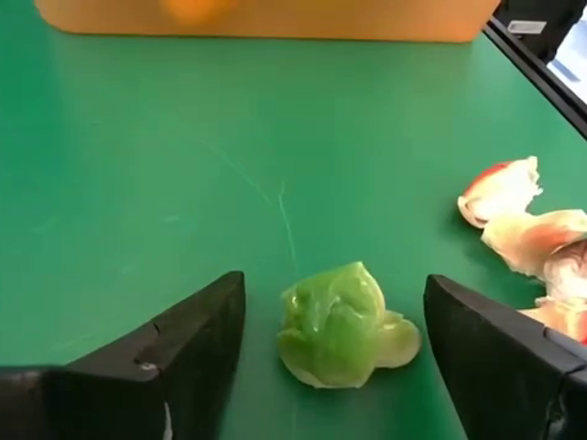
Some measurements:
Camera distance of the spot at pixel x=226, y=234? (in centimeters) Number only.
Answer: 12.6
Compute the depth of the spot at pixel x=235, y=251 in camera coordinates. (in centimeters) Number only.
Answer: 12.2
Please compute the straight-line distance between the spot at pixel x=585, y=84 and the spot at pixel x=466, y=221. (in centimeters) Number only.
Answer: 236.7
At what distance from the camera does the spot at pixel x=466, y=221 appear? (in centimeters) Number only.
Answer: 14.1
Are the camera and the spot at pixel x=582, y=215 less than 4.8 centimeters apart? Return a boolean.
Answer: False
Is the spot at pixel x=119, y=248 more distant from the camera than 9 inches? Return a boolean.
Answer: False
